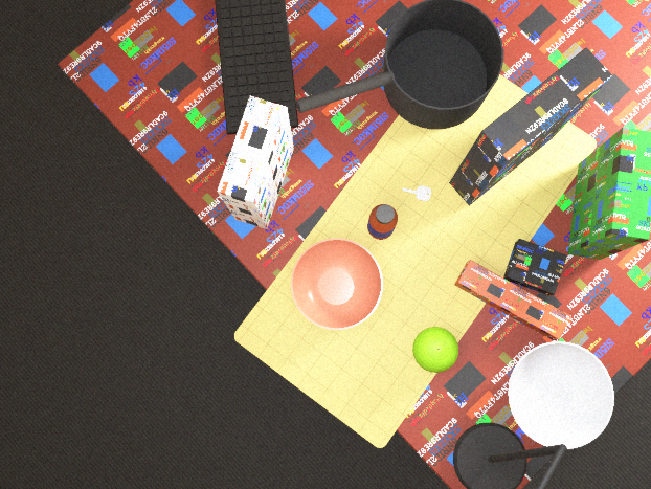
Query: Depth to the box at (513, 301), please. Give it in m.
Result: 1.28
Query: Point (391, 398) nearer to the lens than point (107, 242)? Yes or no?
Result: yes
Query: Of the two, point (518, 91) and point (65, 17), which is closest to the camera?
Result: point (518, 91)
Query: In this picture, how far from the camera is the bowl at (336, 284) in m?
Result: 1.33
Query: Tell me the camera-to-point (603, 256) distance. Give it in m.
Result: 1.30
